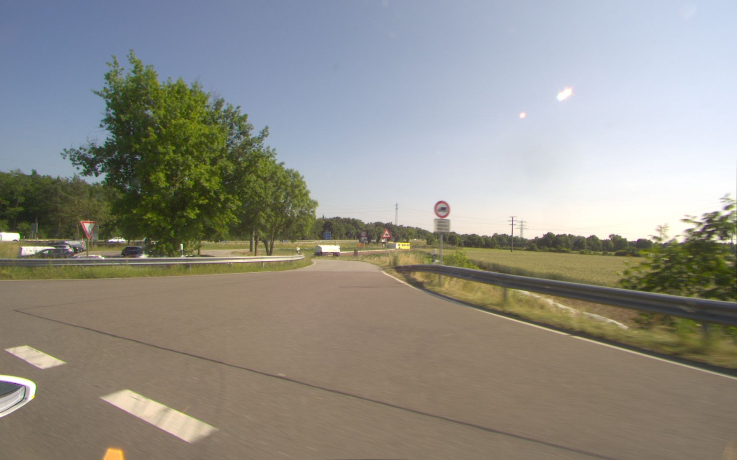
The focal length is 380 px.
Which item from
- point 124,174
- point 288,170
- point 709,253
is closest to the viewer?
point 709,253

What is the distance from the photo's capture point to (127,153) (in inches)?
695

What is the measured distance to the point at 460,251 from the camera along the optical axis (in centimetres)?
2175

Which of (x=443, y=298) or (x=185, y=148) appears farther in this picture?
(x=185, y=148)

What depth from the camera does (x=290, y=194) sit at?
33856 mm

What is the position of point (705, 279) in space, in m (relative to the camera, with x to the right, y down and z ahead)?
(8.59, 1.03, 9.63)

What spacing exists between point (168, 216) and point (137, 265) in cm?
419

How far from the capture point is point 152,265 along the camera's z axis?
1700 centimetres

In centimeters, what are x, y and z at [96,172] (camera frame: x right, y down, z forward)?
(-1389, -316, 1923)

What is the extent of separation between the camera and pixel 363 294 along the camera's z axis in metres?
10.5

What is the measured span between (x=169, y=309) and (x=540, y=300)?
33.1 feet

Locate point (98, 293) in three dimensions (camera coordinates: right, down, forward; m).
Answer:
(-7.45, 1.51, 10.40)

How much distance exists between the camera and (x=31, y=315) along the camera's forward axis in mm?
7482

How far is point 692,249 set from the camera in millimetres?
9766

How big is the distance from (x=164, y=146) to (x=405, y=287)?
43.4 ft

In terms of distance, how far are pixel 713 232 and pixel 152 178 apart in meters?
19.8

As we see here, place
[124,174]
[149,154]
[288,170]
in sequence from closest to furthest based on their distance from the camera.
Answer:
1. [149,154]
2. [124,174]
3. [288,170]

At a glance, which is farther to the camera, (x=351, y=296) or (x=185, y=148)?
(x=185, y=148)

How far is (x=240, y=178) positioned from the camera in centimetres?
2175

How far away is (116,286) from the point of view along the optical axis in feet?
39.9

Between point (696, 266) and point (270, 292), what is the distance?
11.5 metres

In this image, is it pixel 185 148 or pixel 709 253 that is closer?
pixel 709 253

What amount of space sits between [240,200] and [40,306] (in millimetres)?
13806
